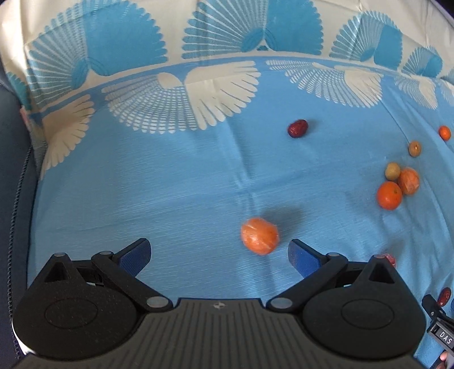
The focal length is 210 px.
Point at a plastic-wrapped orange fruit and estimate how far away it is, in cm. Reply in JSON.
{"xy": [259, 235], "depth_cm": 19.8}
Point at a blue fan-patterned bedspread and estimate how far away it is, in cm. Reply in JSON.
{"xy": [163, 150], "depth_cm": 26.8}
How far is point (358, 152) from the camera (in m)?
0.252
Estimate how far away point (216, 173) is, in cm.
25.0
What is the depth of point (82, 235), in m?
0.218
